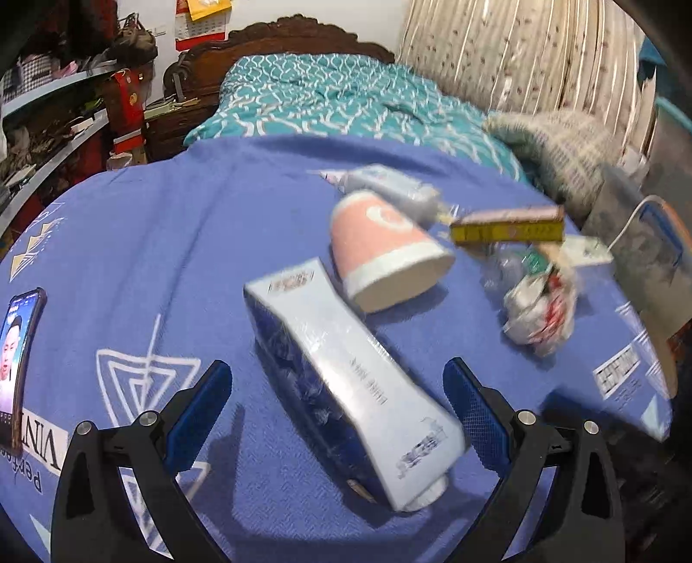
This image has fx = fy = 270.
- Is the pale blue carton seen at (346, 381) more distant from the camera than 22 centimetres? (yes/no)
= no
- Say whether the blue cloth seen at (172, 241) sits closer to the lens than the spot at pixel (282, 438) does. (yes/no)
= no
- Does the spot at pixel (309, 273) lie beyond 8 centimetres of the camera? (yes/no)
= yes
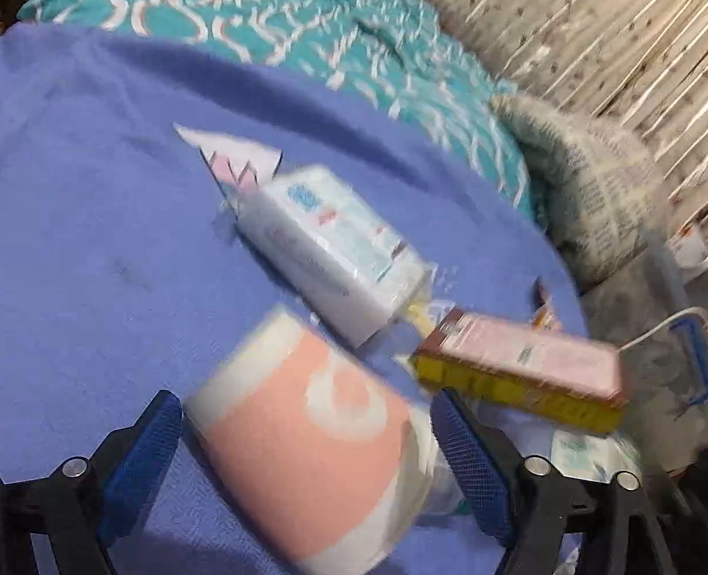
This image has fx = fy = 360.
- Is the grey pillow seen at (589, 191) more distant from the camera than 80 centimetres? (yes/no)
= no
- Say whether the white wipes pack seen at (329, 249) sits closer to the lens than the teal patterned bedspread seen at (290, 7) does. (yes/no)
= yes
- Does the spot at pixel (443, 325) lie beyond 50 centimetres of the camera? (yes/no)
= no
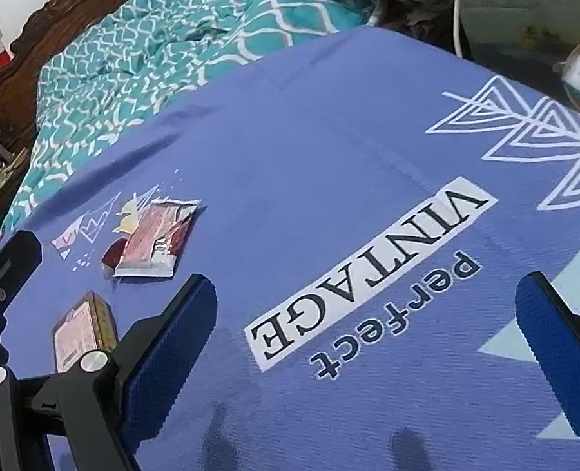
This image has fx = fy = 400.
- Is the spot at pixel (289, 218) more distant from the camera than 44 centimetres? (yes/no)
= no
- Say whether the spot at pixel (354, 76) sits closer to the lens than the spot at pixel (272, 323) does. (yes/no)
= no
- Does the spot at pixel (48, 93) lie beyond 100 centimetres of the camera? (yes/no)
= yes
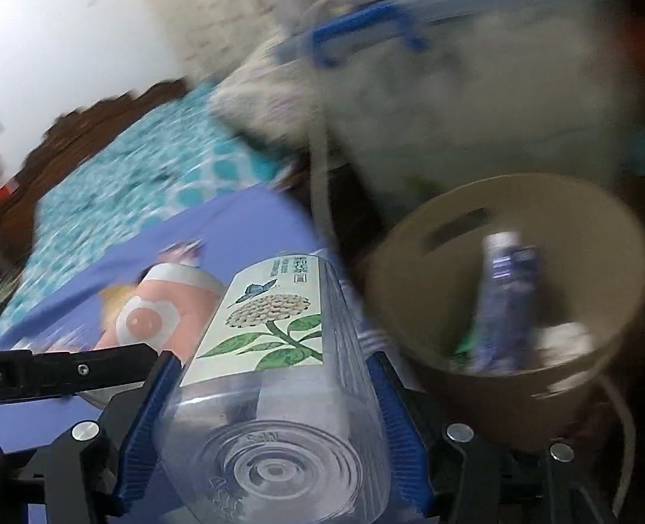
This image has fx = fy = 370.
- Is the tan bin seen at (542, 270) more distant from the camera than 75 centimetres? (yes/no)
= no
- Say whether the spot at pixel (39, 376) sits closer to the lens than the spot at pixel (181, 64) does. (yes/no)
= yes
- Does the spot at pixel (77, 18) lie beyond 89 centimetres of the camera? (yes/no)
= yes
